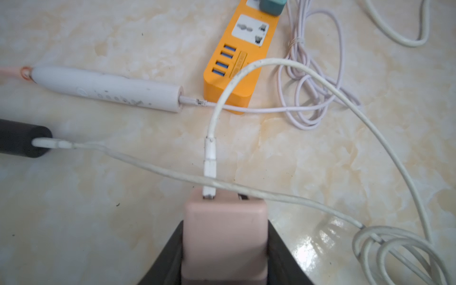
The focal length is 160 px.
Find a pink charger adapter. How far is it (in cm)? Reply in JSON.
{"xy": [224, 234], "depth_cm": 6.7}
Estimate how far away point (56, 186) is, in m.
0.130
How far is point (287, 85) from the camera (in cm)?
18.4
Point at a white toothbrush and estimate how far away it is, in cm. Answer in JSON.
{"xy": [106, 88], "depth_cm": 14.0}
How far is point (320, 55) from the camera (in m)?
0.206
